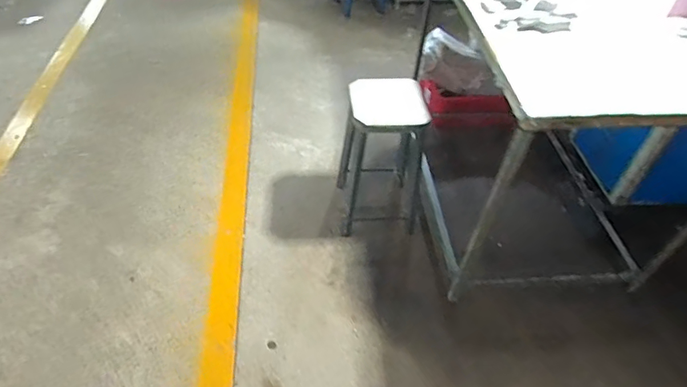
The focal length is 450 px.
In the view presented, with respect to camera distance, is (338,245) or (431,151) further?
(431,151)

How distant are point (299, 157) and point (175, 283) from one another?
86.1cm

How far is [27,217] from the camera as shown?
6.032 feet

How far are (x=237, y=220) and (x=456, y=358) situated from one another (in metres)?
1.02

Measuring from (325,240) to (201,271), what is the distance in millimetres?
491

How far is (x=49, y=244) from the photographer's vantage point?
1.76 metres

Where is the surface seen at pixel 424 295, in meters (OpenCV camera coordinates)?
(0.299, 0.374, 1.645)

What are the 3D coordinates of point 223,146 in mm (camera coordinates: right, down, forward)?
(-600, -232, 2233)

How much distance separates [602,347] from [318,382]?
3.049 feet

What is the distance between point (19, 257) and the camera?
1.70 m

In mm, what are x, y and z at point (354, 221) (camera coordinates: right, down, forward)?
(43, 115, 1814)

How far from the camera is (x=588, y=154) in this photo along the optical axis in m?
1.80

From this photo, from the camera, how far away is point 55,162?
6.934 feet

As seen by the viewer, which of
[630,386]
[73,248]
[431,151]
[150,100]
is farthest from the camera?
[150,100]

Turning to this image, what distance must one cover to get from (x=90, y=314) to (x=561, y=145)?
2.01m

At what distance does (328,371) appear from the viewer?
1.46m

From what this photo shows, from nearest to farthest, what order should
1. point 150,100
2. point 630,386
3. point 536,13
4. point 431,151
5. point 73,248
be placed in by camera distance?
1. point 536,13
2. point 630,386
3. point 73,248
4. point 431,151
5. point 150,100

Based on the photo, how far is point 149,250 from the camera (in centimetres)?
174.6

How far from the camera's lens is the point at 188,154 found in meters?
2.15

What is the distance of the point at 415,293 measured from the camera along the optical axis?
5.436ft

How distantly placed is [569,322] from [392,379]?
607 mm

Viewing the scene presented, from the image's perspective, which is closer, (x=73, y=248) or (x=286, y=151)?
(x=73, y=248)

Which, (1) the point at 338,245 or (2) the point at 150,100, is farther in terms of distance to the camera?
(2) the point at 150,100
